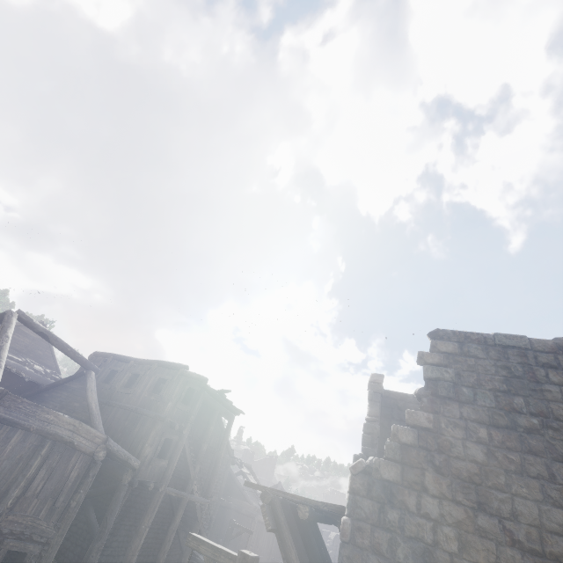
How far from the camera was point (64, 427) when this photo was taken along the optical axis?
10656 millimetres

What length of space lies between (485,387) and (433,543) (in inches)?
139

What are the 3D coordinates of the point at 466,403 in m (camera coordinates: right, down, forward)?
(4.48, 2.95, 6.81)

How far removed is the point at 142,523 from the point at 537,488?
16429mm

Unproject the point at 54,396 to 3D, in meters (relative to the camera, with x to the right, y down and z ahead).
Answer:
(-12.11, 6.14, 15.05)

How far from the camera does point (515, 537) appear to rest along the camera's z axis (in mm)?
5230

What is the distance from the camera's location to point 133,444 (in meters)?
14.5

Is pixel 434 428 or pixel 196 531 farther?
pixel 196 531

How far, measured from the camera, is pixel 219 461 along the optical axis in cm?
1923

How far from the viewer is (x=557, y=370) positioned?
6766 millimetres

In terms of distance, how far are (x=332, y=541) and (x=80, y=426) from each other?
40864 millimetres

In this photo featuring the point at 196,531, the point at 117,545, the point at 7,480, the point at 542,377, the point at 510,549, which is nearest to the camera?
the point at 510,549

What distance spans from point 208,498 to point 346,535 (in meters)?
16.2

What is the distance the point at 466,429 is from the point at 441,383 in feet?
3.51

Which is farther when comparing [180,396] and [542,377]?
[180,396]

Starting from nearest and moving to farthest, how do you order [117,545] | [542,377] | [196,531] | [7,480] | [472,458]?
1. [472,458]
2. [542,377]
3. [7,480]
4. [117,545]
5. [196,531]

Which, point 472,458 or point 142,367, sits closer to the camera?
point 472,458

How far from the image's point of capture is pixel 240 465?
27.1 metres

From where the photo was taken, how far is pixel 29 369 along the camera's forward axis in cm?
2272

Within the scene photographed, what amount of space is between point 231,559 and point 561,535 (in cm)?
598

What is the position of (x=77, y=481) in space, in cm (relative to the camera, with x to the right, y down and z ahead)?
(-791, 777, 1093)

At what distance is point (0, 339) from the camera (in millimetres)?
11203

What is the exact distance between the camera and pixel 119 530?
586 inches
